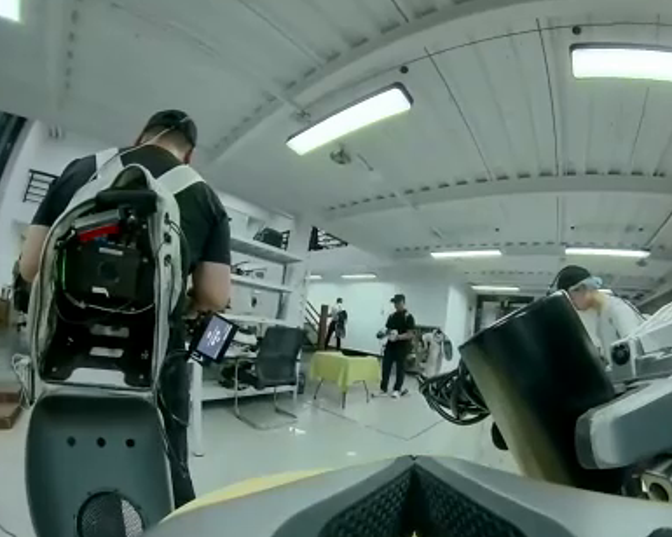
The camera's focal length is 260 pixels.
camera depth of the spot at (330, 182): 13 ft
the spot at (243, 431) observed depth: 7 ft
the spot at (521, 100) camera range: 6 ft
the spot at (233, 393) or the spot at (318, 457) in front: the spot at (318, 457)
